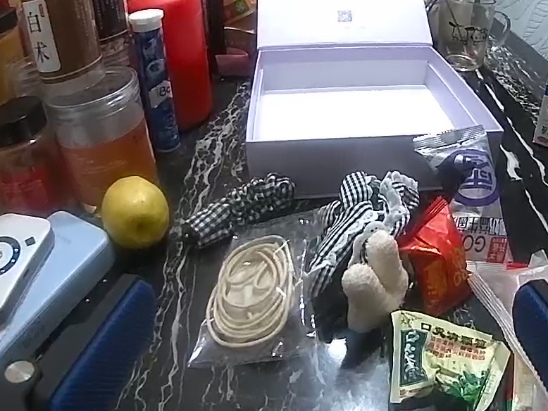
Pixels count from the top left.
### Let's figure out how wide the red snack packet at (434,244) is. I need it in centimeters. A rough figure will do.
3

### how far between the yellow-green fruit at (133,210) and the red snack packet at (434,244)
I need it in centimeters. A rough figure will do.
21

